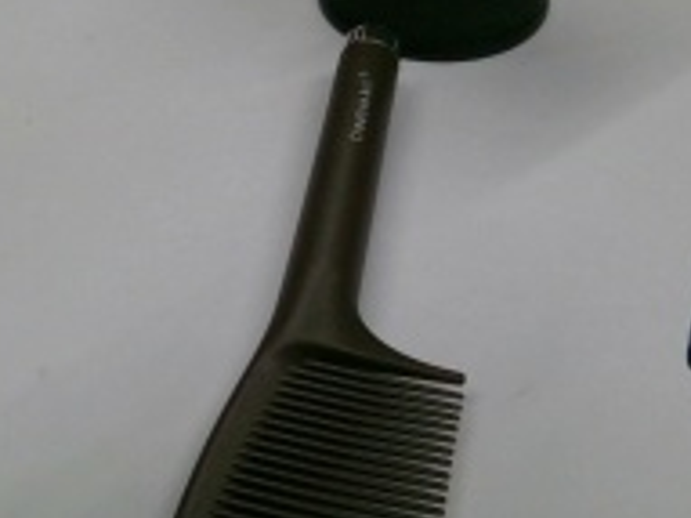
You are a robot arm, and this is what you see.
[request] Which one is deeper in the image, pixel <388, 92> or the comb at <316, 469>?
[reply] pixel <388, 92>
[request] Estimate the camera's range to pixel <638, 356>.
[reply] 19.4 cm
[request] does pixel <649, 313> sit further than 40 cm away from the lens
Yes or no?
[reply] no
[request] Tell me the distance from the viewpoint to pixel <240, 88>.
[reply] 25.5 cm
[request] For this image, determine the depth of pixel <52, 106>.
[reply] 24.6 cm
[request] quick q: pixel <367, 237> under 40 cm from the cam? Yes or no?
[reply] yes
